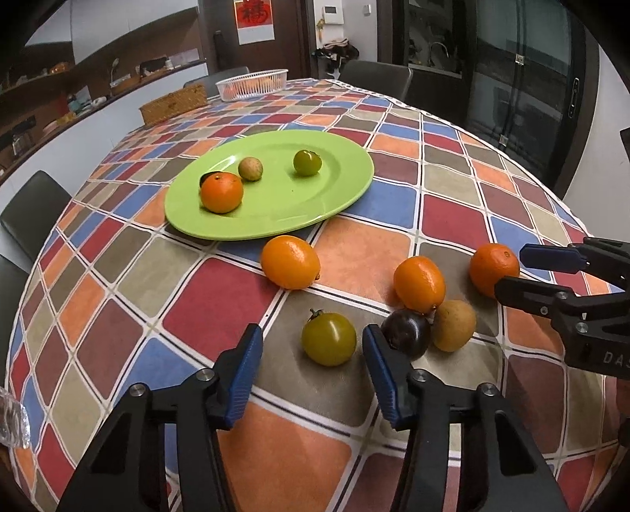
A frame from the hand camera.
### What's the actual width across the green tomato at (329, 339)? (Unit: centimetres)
roughly 2.8 centimetres

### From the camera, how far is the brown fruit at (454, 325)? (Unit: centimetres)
10.9 centimetres or so.

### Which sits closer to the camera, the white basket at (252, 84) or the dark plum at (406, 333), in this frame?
The dark plum.

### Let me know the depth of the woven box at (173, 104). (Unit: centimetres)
Somewhere near 61.7 centimetres.

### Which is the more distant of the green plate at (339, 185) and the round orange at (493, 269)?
The green plate is further away.

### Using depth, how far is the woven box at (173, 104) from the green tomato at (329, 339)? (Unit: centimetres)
Looks like 94.4 centimetres.

